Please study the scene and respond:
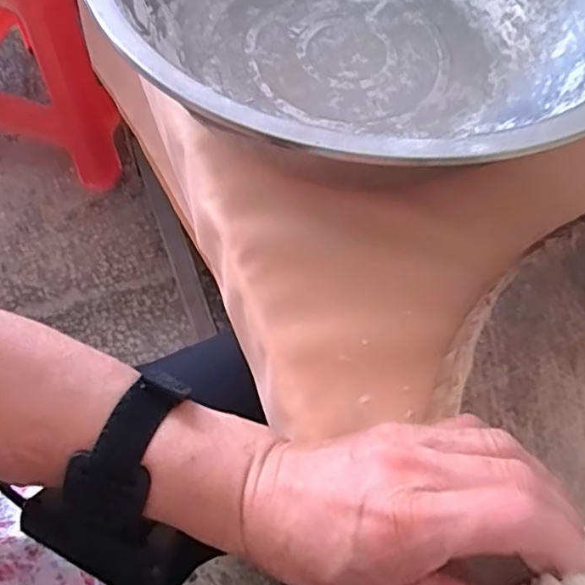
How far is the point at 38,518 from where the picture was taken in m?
0.289

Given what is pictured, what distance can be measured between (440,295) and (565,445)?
0.099m

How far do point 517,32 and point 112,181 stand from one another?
90.9cm

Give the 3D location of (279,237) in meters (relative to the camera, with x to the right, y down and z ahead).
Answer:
(-0.009, -0.034, 0.354)

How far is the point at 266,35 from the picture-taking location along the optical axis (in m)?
0.427

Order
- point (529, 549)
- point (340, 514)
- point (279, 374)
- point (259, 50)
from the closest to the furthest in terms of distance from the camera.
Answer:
point (529, 549)
point (340, 514)
point (279, 374)
point (259, 50)

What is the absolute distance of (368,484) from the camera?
0.226 metres

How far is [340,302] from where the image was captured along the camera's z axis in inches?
13.34

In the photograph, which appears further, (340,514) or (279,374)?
(279,374)

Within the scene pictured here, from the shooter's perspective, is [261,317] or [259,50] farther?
[259,50]

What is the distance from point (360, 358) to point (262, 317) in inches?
2.28

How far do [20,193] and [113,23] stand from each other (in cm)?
99.2

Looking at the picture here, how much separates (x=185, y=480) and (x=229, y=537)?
0.030 m

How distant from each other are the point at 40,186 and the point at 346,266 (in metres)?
1.004

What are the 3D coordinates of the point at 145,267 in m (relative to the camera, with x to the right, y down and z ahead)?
(-0.283, -0.051, 1.105)

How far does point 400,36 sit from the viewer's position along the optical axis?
436 millimetres

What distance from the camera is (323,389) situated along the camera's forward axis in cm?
32.0

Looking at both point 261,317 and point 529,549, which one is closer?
point 529,549

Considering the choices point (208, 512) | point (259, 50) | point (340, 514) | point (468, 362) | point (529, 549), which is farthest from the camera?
point (259, 50)

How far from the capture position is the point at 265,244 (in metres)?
0.352

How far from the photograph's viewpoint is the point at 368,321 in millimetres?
336

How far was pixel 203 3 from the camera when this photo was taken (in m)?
0.427

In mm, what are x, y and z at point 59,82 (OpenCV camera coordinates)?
(-428, -383, 1002)
